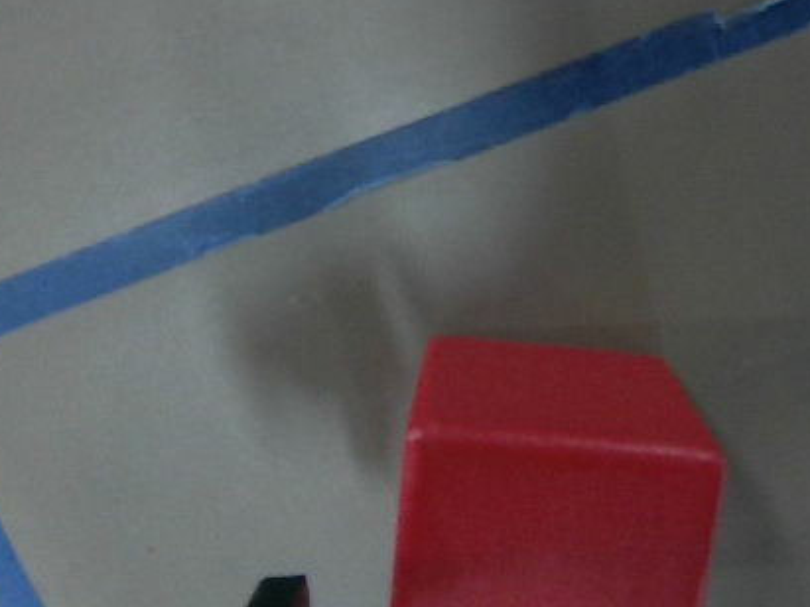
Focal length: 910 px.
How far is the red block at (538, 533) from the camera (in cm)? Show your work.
Actual span ≈ 4.7 cm
Opposite edges: (399, 520), (711, 549)
Apparent span = sqrt((711 - 399)^2 + (549 - 520)^2) = 313 px
Distance from the camera = focal length * actual span / apparent span = 910 * 4.7 / 313 = 13.7 cm
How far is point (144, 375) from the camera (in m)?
0.179
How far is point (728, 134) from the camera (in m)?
0.173
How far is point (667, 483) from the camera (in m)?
0.137
